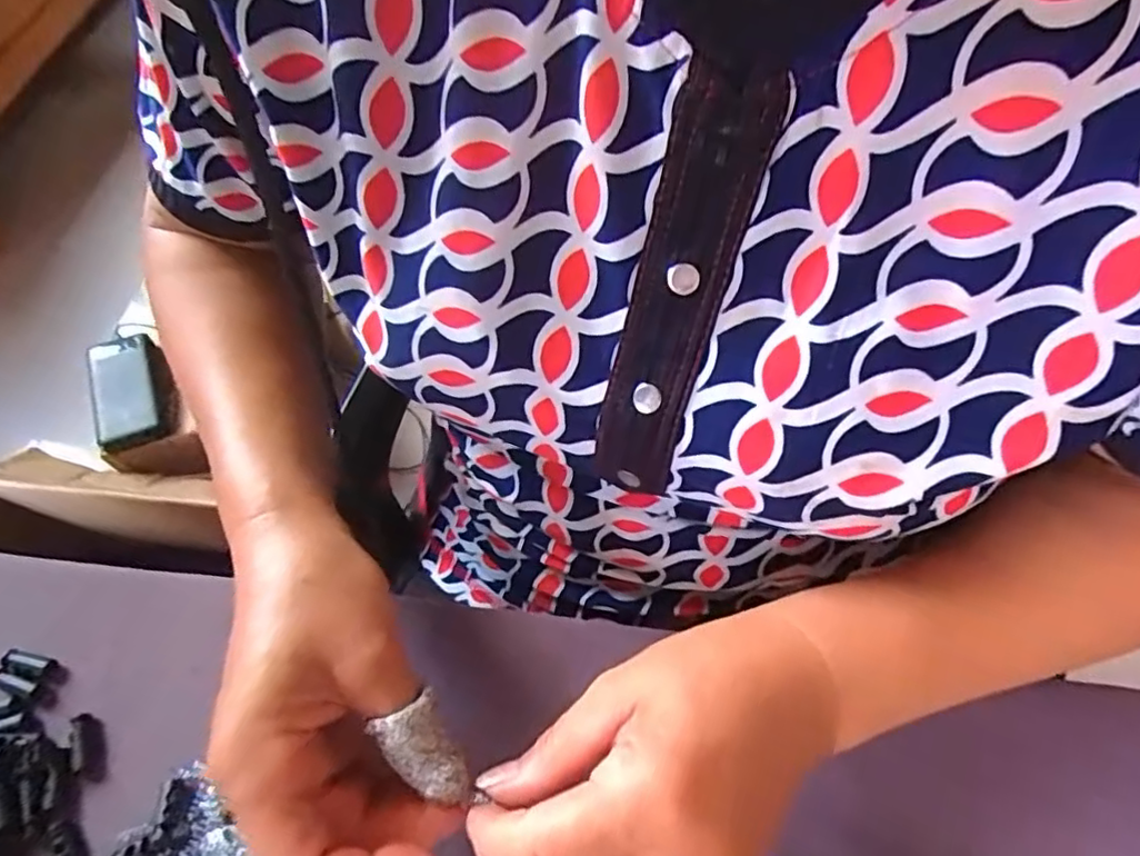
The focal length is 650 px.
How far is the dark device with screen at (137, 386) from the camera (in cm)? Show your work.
Edges: (132, 335), (132, 448)
Actual size ≈ 13.9 cm
Size in pixels = 448 - 335 = 113 px
Distance from the camera = focal length * actual size / size in pixels = 650 * 13.9 / 113 = 80.0 cm
